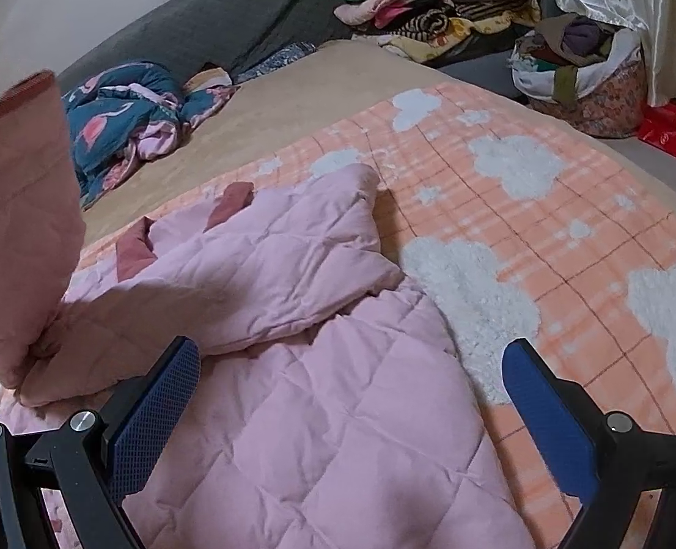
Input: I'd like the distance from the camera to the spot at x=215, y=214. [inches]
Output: Around 18.4 inches.
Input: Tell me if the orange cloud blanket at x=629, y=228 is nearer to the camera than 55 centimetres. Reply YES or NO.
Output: YES.
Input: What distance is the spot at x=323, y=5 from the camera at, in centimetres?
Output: Around 157.5 centimetres.
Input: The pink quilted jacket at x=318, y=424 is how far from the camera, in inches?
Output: Around 8.5 inches.
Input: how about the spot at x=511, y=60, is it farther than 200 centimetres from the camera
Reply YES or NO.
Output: NO.
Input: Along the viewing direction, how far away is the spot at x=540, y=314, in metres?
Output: Around 0.240 metres.
